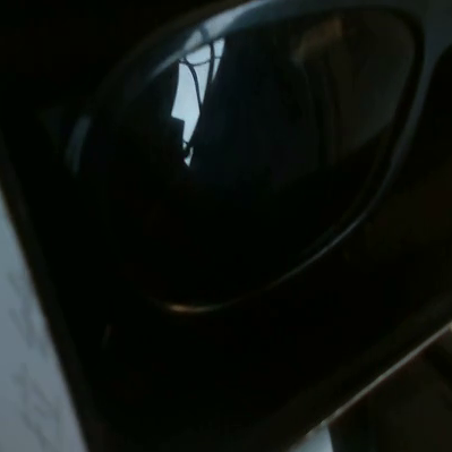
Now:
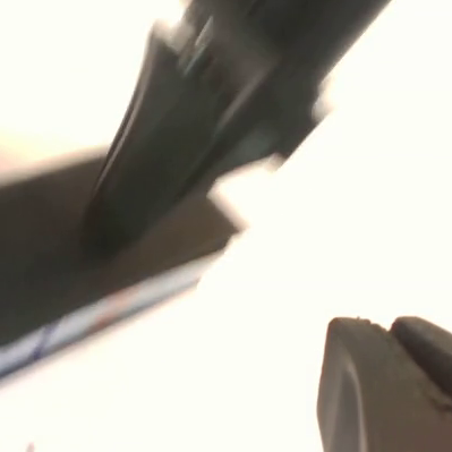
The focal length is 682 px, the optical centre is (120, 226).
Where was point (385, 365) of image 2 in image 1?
on the gripper
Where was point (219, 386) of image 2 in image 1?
out of view
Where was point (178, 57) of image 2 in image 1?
out of view
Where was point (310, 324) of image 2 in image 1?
out of view
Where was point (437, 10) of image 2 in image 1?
out of view
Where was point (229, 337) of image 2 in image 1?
out of view
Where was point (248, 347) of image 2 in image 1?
out of view
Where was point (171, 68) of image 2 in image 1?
out of view
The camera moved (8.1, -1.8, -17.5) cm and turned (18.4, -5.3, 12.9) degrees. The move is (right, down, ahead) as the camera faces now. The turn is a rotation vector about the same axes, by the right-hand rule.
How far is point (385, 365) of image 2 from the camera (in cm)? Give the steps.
Match in image 1: it moves with the camera, so can't triangulate
Depth by eye ≈ 9.1 cm
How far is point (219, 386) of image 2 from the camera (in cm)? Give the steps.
Match in image 1: out of view, so can't triangulate
Depth by eye ≈ 29.7 cm
